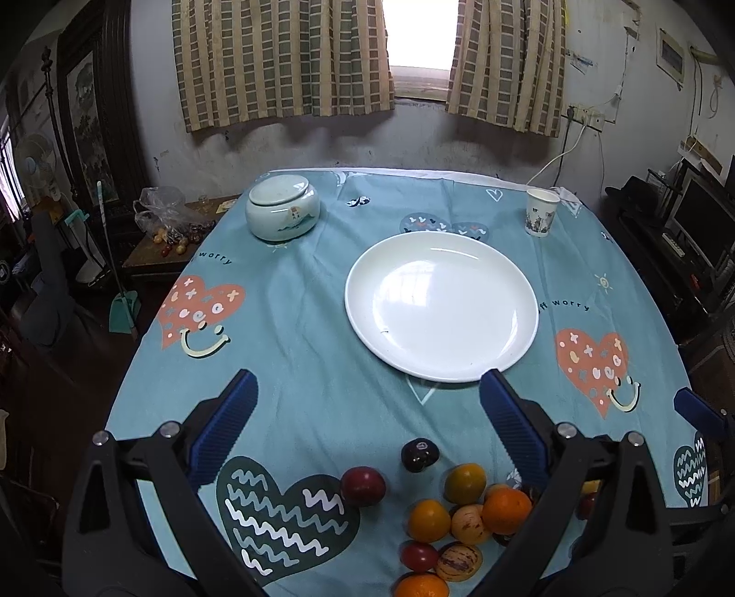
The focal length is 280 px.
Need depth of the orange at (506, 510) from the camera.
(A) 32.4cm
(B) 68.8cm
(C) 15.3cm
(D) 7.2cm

C

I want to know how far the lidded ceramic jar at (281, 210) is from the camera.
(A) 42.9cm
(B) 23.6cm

A

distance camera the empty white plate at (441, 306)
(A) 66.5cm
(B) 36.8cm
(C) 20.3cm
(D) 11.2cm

B

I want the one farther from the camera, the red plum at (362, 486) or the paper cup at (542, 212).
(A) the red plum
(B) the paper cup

B

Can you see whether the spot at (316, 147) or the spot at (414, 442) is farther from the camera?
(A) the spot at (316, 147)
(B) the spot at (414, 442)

A

